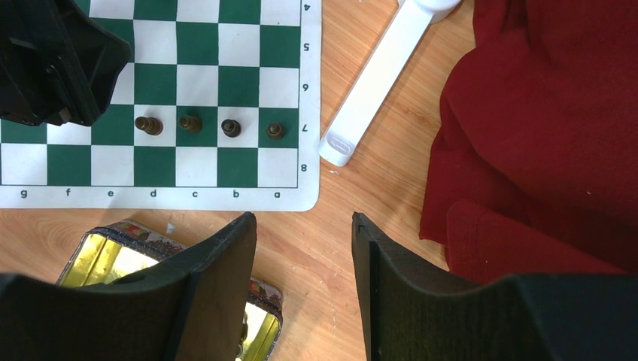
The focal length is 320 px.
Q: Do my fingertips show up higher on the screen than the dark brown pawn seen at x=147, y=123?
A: No.
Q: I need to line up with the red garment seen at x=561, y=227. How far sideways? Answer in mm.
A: 173 millimeters to the right or so.
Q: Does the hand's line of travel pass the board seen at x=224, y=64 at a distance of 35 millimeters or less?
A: no
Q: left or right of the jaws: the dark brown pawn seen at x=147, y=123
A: Pretty sure it's left.
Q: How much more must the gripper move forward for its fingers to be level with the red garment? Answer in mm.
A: 35 millimeters forward.
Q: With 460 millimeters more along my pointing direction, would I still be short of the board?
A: no
